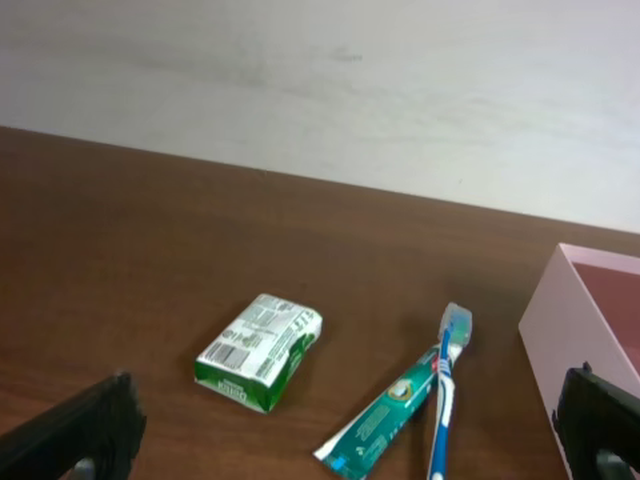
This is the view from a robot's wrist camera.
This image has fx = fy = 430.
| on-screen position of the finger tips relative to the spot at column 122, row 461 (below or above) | above |
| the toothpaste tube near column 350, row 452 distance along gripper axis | 0.104 metres |
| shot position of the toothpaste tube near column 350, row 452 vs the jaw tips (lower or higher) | lower |
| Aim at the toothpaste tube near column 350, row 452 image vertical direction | down |
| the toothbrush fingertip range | 0.255 metres |
